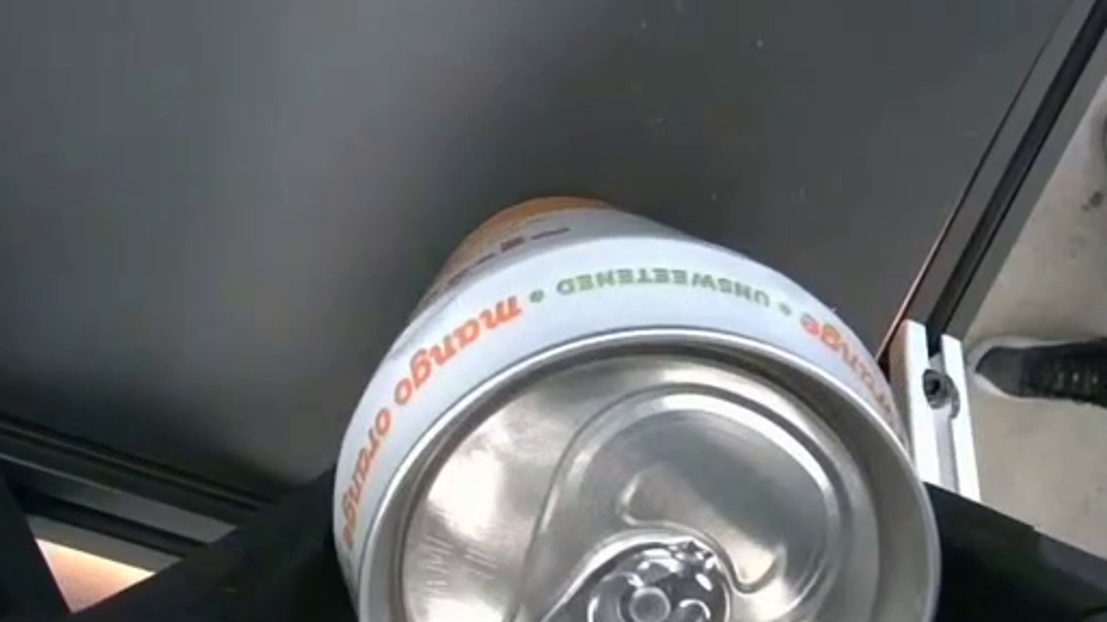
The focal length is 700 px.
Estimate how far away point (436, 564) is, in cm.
7.1
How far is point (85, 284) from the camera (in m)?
0.169
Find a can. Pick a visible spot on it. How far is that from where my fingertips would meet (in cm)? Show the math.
Where the fingertips would meet: pixel (601, 483), depth: about 11.0 cm
Can: pixel (633, 517), depth: about 7.0 cm
Forward = object depth - fingertip depth = 7.0 - 11.0 = -4.0 cm
Right of the fingertips: about 0.0 cm
Down from the fingertips: about -0.3 cm
Distance = sqrt(forward^2 + right^2 + down^2) = sqrt((-4.0)^2 + 0.0^2 + (-0.3)^2) = 4.0 cm
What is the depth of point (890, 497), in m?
0.070
